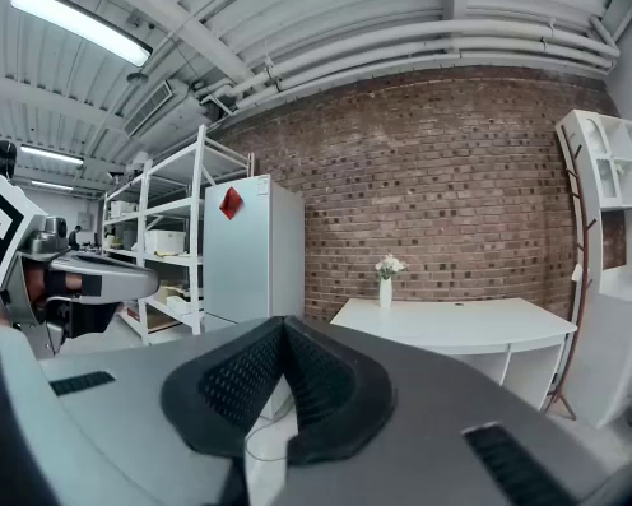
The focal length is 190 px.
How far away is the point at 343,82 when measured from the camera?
1302 millimetres

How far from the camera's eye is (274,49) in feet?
3.736

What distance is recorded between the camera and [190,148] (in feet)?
3.594

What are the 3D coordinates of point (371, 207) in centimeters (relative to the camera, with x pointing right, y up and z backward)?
(39.7, 31.7, -134.0)

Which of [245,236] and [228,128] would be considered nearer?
[245,236]

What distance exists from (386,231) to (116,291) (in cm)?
137.8

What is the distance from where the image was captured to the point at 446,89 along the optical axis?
105.6 cm

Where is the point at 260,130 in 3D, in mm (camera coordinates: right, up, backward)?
(-531, 1219, -1643)

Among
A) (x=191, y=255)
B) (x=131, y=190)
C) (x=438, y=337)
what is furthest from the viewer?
(x=131, y=190)

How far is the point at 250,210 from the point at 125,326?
2.586m

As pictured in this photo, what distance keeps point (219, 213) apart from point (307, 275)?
81.7 cm

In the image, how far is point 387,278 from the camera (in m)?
1.167

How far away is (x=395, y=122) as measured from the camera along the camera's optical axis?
122.6cm

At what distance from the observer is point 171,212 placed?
1.327 meters

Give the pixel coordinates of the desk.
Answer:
[463,321]

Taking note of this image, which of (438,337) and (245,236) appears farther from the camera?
(245,236)

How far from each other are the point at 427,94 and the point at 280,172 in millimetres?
1365

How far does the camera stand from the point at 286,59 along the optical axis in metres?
1.259
